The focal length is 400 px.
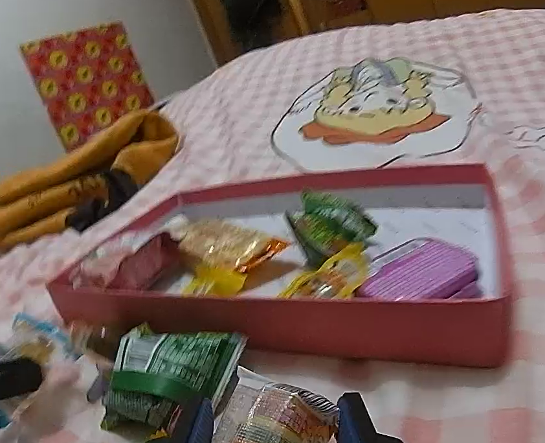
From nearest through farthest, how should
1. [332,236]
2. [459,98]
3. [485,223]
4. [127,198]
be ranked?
[332,236], [485,223], [459,98], [127,198]

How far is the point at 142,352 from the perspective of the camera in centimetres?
16.1

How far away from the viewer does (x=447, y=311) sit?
128 millimetres

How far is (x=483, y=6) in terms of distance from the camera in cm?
204.1

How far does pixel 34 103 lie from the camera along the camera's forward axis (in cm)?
176.8

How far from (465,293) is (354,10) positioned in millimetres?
2989

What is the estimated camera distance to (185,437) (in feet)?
0.28

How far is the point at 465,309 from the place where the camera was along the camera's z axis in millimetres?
125

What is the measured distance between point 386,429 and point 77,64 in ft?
8.15

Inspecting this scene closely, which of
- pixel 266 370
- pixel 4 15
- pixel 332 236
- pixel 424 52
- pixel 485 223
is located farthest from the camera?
pixel 4 15

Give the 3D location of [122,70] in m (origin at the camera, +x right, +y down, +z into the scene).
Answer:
(-0.973, -1.037, 2.394)

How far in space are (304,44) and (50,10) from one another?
6.463ft

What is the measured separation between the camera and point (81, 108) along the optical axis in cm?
206.8

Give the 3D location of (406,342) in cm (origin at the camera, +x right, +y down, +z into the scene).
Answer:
(5.2, 4.5, 14.2)

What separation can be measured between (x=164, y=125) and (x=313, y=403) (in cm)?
57.2

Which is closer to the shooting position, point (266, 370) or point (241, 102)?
point (266, 370)

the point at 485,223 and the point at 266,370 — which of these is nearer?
the point at 266,370

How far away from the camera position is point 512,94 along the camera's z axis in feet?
1.46

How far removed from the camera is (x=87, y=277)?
25.4 centimetres

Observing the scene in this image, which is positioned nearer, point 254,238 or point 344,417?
point 344,417

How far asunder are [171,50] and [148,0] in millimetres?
477

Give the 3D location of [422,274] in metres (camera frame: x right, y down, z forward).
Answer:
(0.068, 0.023, 0.172)

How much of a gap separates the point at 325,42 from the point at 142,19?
96.85 inches
